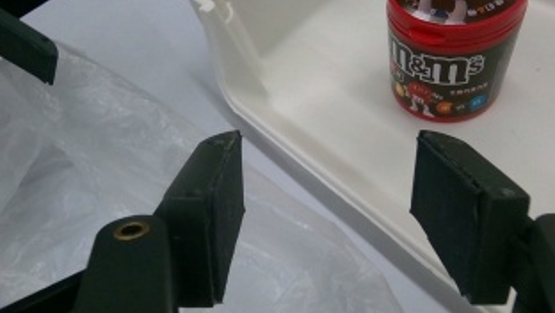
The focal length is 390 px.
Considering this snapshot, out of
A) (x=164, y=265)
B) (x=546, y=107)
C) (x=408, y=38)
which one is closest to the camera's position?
(x=164, y=265)

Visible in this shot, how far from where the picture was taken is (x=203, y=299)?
0.254 feet

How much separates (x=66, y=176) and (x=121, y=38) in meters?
0.142

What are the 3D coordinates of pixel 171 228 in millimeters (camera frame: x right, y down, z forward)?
(-19, 13, 73)

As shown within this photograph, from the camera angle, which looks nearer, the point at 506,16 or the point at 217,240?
the point at 217,240

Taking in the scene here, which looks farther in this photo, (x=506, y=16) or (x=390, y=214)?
(x=390, y=214)

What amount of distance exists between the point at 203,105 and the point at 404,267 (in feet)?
0.572

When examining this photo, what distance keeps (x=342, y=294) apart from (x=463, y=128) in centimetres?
11.6

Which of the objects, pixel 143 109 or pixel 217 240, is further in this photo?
pixel 143 109

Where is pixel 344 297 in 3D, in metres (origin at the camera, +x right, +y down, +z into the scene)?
(0.033, 0.070, 0.191)

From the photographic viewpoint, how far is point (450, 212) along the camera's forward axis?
3.30 inches

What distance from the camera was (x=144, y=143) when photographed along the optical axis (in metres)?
0.208

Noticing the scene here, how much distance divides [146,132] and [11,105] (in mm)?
100

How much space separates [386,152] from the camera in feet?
0.729

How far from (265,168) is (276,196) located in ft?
0.069

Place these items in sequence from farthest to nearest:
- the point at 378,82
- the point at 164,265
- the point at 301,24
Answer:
the point at 301,24, the point at 378,82, the point at 164,265

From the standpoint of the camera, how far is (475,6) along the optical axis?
161 millimetres

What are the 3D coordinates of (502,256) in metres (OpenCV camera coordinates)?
(0.045, 0.020, 0.074)

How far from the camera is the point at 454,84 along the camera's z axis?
0.191 meters

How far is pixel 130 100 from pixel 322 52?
0.445ft

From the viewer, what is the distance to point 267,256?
0.212 m

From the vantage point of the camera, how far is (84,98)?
221 millimetres

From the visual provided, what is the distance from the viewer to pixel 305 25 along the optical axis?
0.291m
